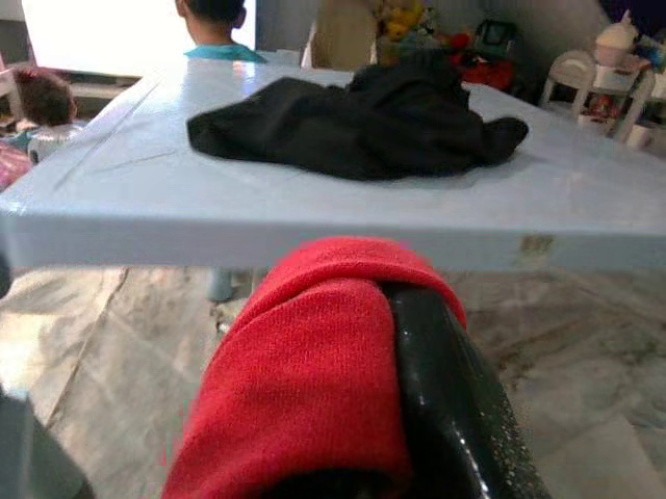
Measured point to point, the red cloth @ <311, 385> and the spot at pixel <155, 168> are 30.5cm apart.
The distance between the lens and the red cloth @ <311, 385> is 5.7cm.
In the real scene, the spot at pixel <152, 335> and the spot at pixel <344, 309> are separated by 120.8cm, point to point.
